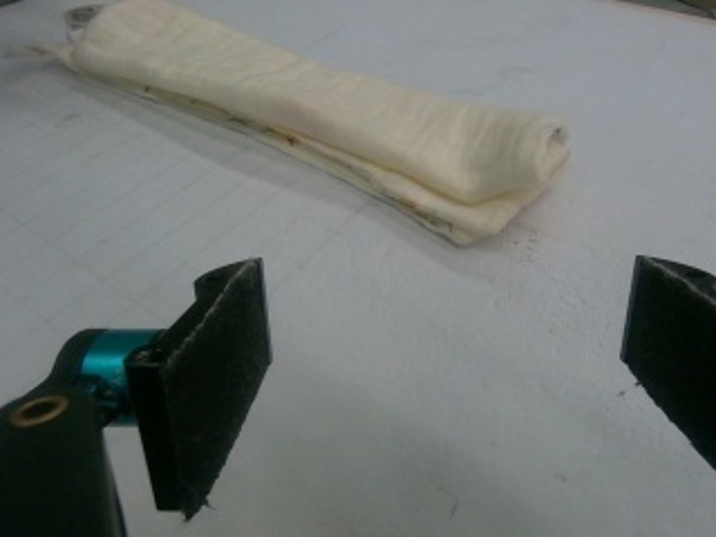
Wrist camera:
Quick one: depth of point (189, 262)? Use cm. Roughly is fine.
20 centimetres.
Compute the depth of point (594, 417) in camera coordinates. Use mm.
Close to 144 millimetres.
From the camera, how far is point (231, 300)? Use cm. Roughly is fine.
9 centimetres.
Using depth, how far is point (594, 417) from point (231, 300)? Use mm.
roughly 118 millimetres
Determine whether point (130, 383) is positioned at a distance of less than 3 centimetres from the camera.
nope
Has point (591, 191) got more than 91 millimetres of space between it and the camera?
yep
